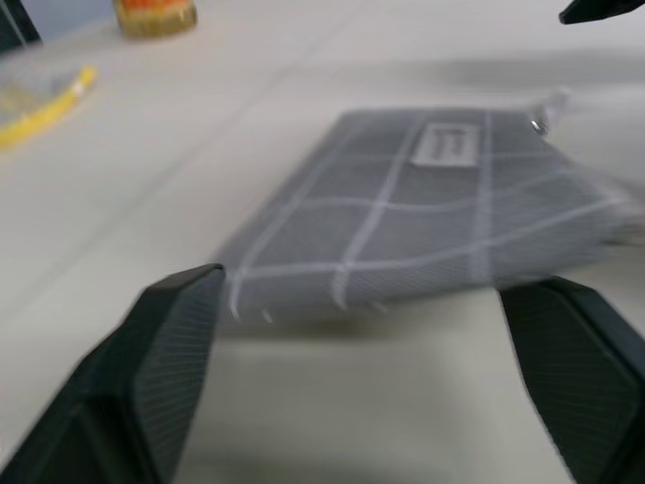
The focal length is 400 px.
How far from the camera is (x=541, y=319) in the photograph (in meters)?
0.08

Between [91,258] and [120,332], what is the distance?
0.17 m

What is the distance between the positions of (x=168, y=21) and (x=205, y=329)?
539 mm

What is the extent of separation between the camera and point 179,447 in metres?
0.07

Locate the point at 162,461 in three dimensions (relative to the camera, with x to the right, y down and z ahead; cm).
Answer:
(-2.6, 3.6, 6.5)

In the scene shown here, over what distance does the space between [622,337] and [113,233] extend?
227 mm

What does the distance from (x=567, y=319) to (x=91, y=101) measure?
424 millimetres

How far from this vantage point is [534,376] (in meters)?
0.08

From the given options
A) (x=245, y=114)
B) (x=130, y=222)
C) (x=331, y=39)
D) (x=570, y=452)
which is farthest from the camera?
(x=331, y=39)

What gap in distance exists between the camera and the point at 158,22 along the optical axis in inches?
19.56

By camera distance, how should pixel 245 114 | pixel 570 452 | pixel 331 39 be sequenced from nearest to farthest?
pixel 570 452 → pixel 245 114 → pixel 331 39

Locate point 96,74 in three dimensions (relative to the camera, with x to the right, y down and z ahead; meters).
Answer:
(-0.242, -0.182, 0.425)

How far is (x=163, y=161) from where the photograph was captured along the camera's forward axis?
27.3cm

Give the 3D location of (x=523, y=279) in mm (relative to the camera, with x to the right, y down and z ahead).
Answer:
(44, 8, 88)

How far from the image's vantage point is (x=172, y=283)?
0.08m

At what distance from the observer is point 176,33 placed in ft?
1.69

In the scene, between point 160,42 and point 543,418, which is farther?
point 160,42

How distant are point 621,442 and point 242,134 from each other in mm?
275

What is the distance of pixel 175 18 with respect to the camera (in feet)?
1.66

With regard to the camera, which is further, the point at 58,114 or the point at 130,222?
the point at 58,114

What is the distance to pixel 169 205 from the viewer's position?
234 mm

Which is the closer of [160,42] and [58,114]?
[58,114]
